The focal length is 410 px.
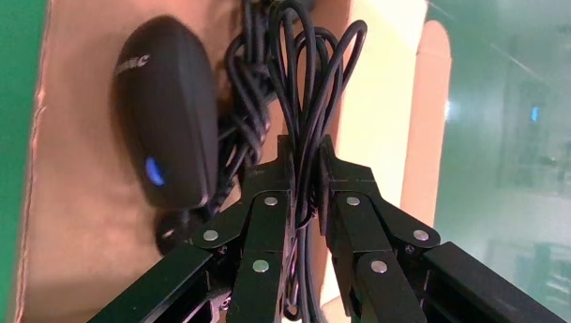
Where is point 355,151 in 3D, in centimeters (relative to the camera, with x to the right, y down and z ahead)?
(5.5, -0.8, 32.3)

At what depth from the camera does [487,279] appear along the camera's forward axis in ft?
0.296

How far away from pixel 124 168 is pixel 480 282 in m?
0.200

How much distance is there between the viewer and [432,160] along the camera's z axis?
44.4cm

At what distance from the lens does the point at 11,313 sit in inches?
7.82

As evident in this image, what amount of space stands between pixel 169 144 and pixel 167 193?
0.028 metres

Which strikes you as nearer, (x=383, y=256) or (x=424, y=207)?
(x=383, y=256)

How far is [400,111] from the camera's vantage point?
1.284ft

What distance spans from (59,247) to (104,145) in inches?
2.32

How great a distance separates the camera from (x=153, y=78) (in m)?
0.202

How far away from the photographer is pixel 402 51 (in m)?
0.369

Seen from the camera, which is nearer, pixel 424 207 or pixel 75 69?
pixel 75 69

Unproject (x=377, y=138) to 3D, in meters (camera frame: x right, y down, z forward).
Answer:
(0.079, -0.020, 0.352)

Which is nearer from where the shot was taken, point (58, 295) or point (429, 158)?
point (58, 295)

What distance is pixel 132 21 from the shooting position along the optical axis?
0.230m

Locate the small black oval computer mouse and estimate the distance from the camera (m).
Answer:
(168,113), 0.207 m

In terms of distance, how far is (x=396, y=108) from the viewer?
37.8cm

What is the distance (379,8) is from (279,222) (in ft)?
0.834

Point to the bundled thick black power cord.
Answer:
[294,66]
